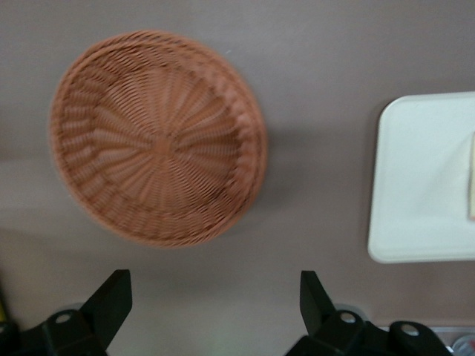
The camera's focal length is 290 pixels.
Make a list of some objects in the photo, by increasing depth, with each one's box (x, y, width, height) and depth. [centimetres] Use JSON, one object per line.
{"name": "brown wicker basket", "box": [50, 31, 217, 216], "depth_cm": 42.1}
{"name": "white plastic tray", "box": [368, 92, 107, 171], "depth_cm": 45.6}

